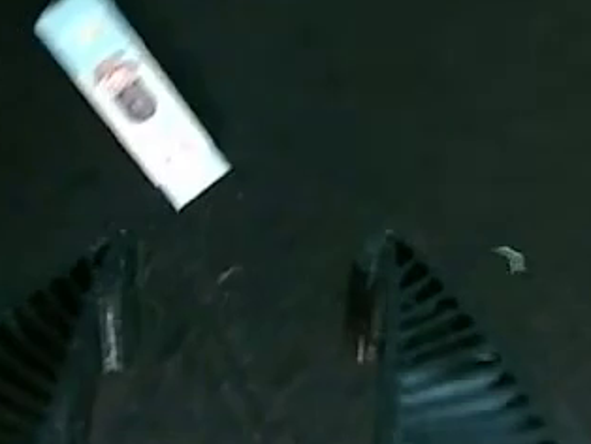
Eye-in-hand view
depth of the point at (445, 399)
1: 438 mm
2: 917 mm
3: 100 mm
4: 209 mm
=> 3: 100 mm
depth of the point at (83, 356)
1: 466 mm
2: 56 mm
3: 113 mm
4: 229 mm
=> 3: 113 mm
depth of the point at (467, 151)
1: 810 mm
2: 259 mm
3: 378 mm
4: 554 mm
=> 2: 259 mm
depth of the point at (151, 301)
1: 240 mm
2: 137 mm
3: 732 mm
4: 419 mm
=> 1: 240 mm
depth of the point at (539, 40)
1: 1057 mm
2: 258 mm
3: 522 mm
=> 2: 258 mm
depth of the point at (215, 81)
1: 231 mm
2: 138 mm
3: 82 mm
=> 1: 231 mm
